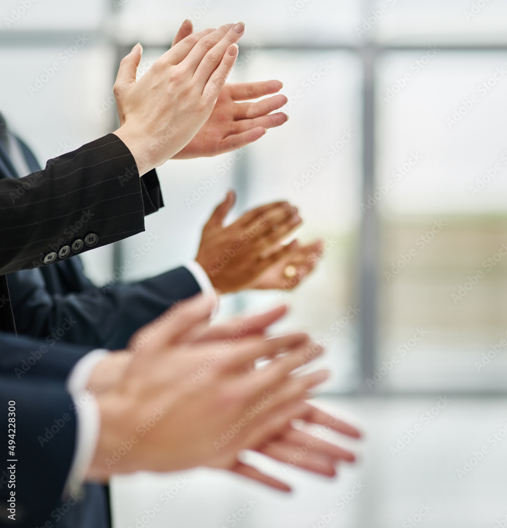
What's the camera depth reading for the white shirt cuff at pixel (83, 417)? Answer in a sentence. The camera sees the white shirt cuff at pixel (83, 417) at a depth of 0.388 m.
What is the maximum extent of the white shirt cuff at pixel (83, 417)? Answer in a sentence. Based on the photo, the length of the white shirt cuff at pixel (83, 417) is estimated at 0.090 m.
